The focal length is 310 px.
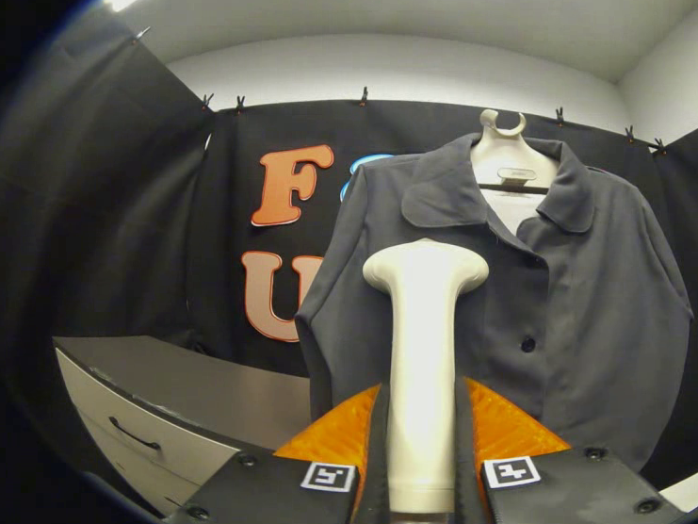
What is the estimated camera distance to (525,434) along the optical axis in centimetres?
7.5

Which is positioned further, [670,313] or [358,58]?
[358,58]

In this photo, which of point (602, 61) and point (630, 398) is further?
point (602, 61)

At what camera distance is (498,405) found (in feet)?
0.331

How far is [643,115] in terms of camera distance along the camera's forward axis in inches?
46.31

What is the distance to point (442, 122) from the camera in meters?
1.019

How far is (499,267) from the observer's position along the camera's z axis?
0.276m

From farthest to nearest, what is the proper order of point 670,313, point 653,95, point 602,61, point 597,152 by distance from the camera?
point 602,61, point 653,95, point 597,152, point 670,313

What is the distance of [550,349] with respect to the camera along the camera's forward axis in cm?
24.5

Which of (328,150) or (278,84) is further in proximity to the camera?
(278,84)

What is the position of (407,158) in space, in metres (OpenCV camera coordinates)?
(0.069, -0.150, 0.366)

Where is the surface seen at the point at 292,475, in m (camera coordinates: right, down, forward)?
(-0.020, 0.065, 0.063)

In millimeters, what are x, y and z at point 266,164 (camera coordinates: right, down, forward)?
(-331, -414, 1096)

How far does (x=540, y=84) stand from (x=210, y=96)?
2.073 meters

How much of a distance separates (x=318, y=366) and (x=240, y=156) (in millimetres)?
1111

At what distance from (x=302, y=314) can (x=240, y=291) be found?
0.830 m

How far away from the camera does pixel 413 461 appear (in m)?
0.091

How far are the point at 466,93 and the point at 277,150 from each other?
50.12 inches

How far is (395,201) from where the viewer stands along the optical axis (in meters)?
0.333

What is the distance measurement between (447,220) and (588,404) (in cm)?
28.0

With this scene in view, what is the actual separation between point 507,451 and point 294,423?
1.154 feet

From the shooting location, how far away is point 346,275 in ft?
1.001

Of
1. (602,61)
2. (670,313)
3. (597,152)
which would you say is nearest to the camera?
(670,313)
